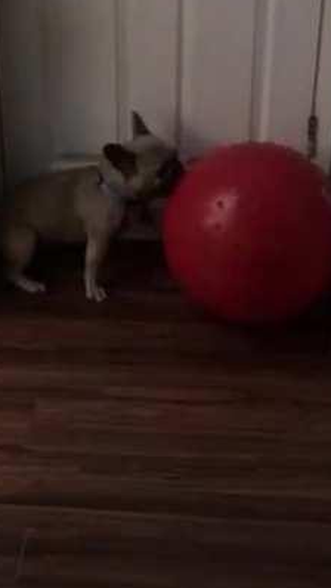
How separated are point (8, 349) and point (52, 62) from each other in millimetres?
736

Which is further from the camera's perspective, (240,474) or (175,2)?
(175,2)

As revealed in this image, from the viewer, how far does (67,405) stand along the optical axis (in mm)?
2154

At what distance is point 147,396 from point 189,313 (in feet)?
1.14

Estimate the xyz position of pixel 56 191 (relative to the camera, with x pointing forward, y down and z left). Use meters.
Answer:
(2.50, -0.26, 0.27)

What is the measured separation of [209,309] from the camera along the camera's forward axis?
2376 millimetres

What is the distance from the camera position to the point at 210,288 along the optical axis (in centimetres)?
225

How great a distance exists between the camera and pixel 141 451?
2.03 metres

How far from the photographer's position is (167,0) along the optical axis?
7.84 ft

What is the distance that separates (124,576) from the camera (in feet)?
5.72

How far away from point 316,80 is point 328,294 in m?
0.53

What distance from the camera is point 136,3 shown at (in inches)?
94.5

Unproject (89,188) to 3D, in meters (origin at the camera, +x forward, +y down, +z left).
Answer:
(2.48, -0.26, 0.19)

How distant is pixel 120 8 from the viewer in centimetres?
242

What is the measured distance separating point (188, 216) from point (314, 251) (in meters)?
0.29

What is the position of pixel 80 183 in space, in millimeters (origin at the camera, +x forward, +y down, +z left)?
(2496, -277, 214)

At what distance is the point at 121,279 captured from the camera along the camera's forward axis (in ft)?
8.57

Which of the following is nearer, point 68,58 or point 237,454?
point 237,454

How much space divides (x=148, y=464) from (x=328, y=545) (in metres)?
0.39

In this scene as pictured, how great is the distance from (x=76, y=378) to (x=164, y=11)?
913 mm
